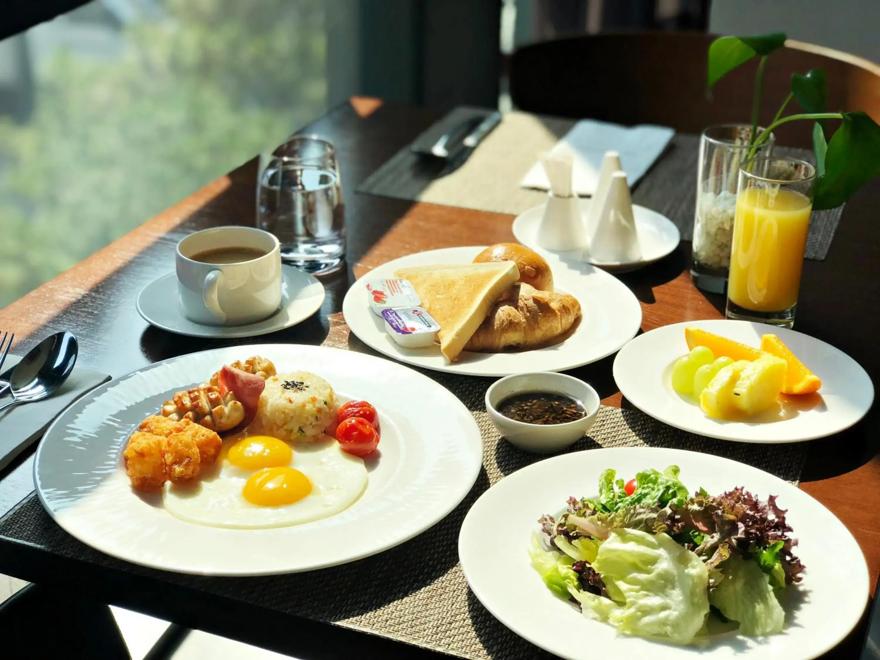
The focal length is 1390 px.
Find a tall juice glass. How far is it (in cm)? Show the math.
Position in the image: (769, 239)
Endpoints: (759, 320), (780, 158)
Size in pixels = sqrt((780 - 759)**2 + (320 - 158)**2) = 163 px
Real size ~ 12.6 cm
Depth = focal length * real size / size in pixels = 1390 * 12.6 / 163 = 107.4 cm
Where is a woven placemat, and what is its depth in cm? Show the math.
Position in the image: (525, 150)
Endpoints: (370, 174), (842, 206)
Size in pixels = sqrt((842 - 370)**2 + (206 - 174)**2) = 473 px
Real size ~ 47.9 cm
Depth = focal length * real size / size in pixels = 1390 * 47.9 / 473 = 140.8 cm
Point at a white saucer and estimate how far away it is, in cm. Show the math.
Position in the image: (174, 320)
Endpoints: (137, 311), (322, 303)
Size in pixels = sqrt((322 - 137)**2 + (311 - 303)**2) = 185 px
Real size ~ 14.7 cm
Depth = focal length * real size / size in pixels = 1390 * 14.7 / 185 = 110.4 cm
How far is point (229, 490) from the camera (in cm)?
89.3
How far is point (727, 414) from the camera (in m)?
0.964
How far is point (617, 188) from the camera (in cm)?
118.9
